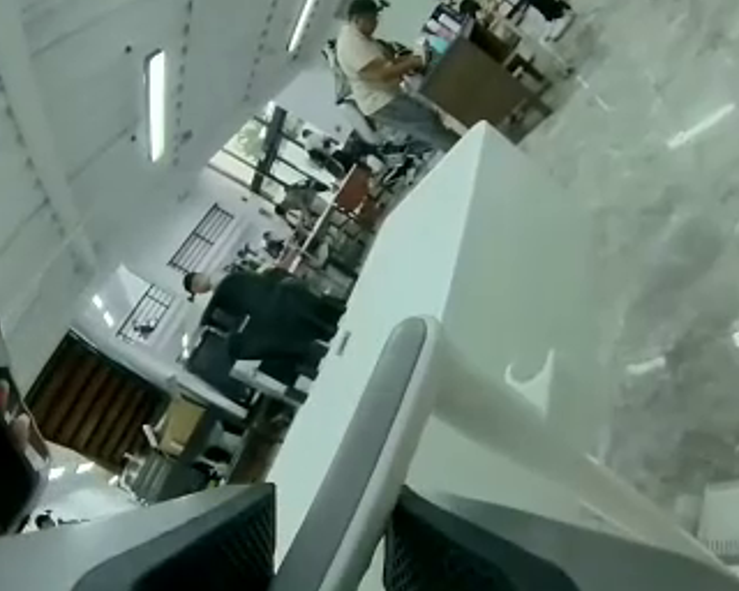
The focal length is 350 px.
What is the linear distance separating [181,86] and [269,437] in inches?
152.31

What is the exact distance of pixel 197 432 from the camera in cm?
296.4

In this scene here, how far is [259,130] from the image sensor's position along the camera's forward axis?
478.1 centimetres

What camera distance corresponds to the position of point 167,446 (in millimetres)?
2854

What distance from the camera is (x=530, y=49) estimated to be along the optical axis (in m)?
2.888

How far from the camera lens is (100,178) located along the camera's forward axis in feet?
8.882

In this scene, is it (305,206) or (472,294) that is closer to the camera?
(472,294)

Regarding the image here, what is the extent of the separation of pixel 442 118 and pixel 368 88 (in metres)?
0.576

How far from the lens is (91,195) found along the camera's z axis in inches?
105.96

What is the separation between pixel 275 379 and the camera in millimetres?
3322

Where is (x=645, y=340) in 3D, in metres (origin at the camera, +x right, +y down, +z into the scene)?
(0.749, 0.110, 0.833)

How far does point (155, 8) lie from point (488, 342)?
3384 mm

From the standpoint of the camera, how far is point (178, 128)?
3584 mm

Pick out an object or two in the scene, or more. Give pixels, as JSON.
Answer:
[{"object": "dustpan handle", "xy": [361, 458]}]

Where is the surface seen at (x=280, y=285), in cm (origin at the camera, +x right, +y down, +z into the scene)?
(-34.4, -4.2, 132.9)

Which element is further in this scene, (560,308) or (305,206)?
(305,206)

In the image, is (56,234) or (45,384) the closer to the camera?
(56,234)

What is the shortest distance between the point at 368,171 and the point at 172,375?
369.0cm
